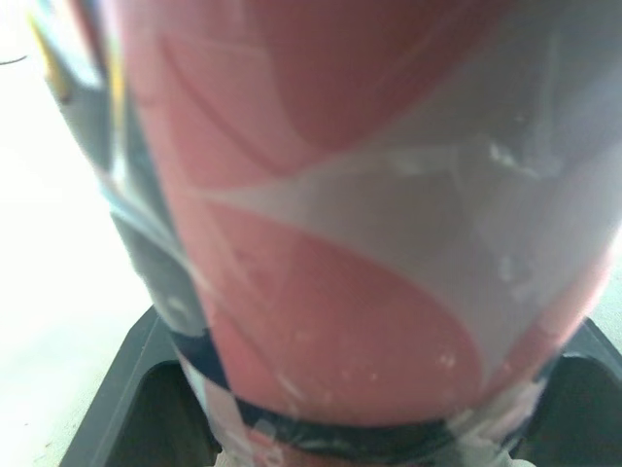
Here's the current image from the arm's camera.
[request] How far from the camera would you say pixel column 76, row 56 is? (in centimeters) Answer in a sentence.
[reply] From the viewpoint of this photo, pixel column 76, row 56 is 4.9 centimeters away.
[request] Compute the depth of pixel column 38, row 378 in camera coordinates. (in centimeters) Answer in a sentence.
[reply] The image puts pixel column 38, row 378 at a depth of 10.3 centimeters.
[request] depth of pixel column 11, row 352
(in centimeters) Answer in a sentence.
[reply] In camera coordinates, pixel column 11, row 352 has a depth of 10.9 centimeters.
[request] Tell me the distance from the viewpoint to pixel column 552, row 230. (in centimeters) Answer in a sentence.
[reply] Pixel column 552, row 230 sits 5.8 centimeters from the camera.
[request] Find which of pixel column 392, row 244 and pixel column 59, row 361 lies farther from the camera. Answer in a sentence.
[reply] Of pixel column 392, row 244 and pixel column 59, row 361, the more remote from the camera is pixel column 59, row 361.
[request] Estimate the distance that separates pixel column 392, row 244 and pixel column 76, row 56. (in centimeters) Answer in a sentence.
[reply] distance from pixel column 392, row 244 to pixel column 76, row 56 is roughly 4.8 centimeters
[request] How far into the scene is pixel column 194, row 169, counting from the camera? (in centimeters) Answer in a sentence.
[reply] The distance from the camera to pixel column 194, row 169 comes out to 4.9 centimeters.
